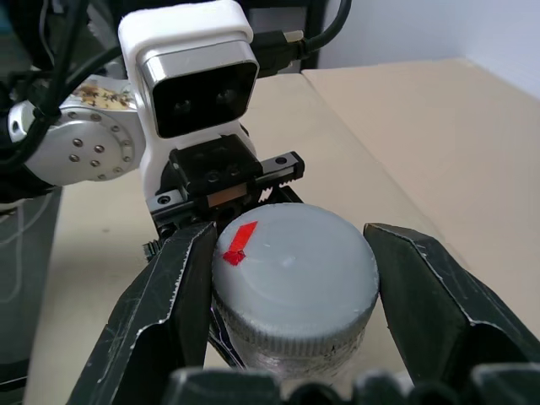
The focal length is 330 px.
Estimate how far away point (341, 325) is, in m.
0.078
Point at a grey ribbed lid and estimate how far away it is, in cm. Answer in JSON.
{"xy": [290, 278], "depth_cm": 8.6}
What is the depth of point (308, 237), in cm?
9.7
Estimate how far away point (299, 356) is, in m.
0.080
